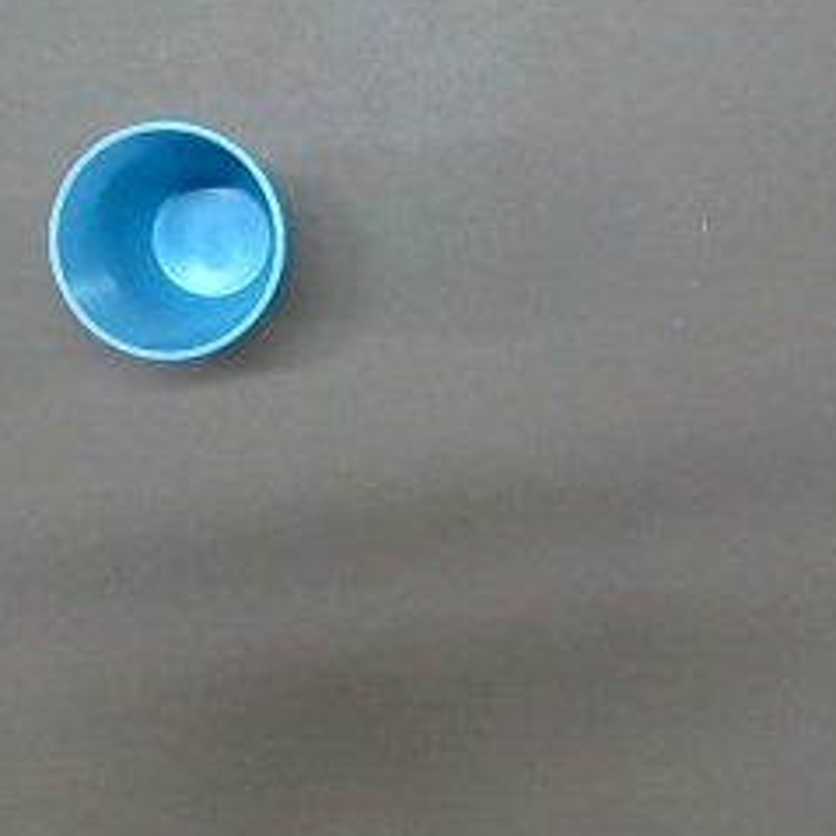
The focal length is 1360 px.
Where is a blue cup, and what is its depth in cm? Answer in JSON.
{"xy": [162, 215], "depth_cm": 55.7}
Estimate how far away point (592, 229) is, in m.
0.56
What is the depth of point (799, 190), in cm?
55.5
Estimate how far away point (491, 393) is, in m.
0.57
